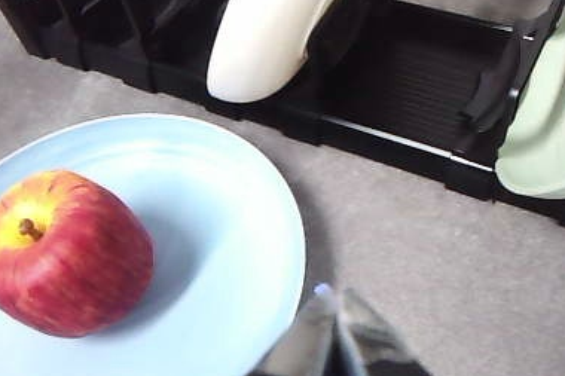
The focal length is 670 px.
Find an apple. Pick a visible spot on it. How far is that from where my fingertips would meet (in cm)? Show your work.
Where the fingertips would meet: pixel (335, 310), depth ≈ 13.4 cm
Apple: pixel (61, 253), depth ≈ 27.8 cm
Ahead = object depth − fingertip depth = 27.8 − 13.4 = 14.4 cm
Right of the fingertips ≈ -11.3 cm
Down from the fingertips ≈ 0.4 cm
Distance = √(ahead² + right² + down²) = √(14.4² + (-11.3)² + 0.4²) = 18.3 cm
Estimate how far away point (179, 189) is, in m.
0.37
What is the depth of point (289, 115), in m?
0.38
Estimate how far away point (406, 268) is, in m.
0.33
